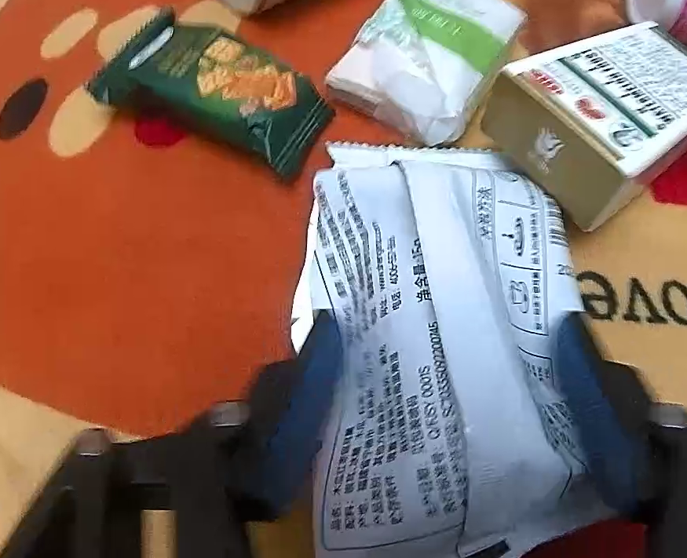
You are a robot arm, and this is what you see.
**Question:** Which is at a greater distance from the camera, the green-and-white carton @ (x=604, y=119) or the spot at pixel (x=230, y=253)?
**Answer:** the spot at pixel (x=230, y=253)

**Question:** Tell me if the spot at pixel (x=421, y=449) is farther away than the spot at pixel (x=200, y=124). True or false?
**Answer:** false

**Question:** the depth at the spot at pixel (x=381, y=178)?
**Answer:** roughly 0.133 meters

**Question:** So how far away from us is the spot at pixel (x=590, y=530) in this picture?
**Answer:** roughly 0.107 meters

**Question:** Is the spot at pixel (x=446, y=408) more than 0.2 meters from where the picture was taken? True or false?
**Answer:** false

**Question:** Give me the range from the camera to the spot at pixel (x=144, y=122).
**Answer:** roughly 0.165 meters

